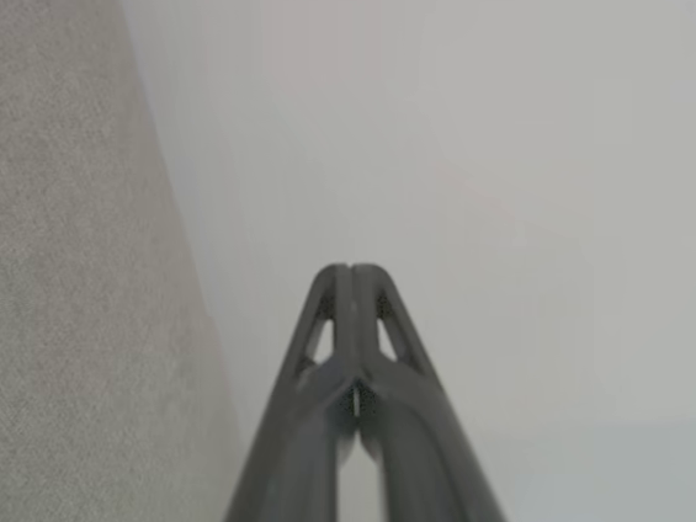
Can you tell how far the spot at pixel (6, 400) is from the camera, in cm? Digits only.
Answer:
23.0
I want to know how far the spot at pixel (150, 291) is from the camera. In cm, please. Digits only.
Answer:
37.0
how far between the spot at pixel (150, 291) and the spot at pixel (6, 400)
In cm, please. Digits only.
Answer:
14.4
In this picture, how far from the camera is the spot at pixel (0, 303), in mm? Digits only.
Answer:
227
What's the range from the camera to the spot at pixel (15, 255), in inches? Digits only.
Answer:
9.3
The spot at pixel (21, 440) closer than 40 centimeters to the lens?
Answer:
yes
